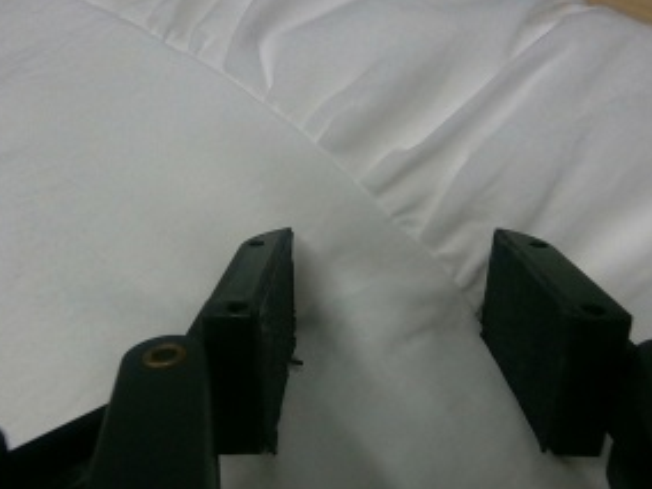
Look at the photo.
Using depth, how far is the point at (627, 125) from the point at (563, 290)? About 9.3 centimeters.
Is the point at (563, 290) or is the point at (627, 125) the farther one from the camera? Looks like the point at (627, 125).
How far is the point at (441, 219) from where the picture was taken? 15.0 centimeters.
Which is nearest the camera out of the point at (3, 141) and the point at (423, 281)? The point at (423, 281).
